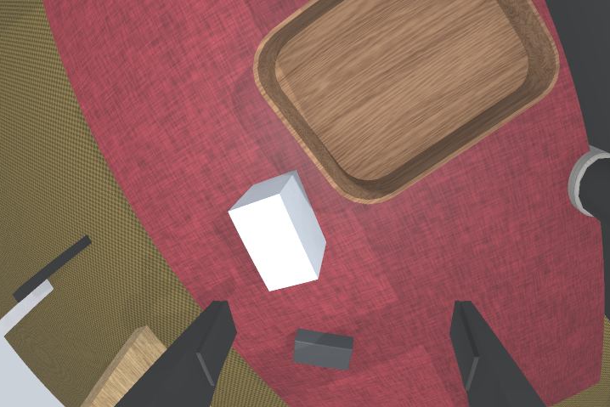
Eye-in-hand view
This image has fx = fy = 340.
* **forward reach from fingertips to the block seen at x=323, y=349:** 25 cm
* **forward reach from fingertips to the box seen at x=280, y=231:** 20 cm
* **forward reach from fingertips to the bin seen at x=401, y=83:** 28 cm
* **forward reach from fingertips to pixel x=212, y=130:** 29 cm
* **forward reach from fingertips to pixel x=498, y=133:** 29 cm
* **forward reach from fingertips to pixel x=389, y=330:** 28 cm
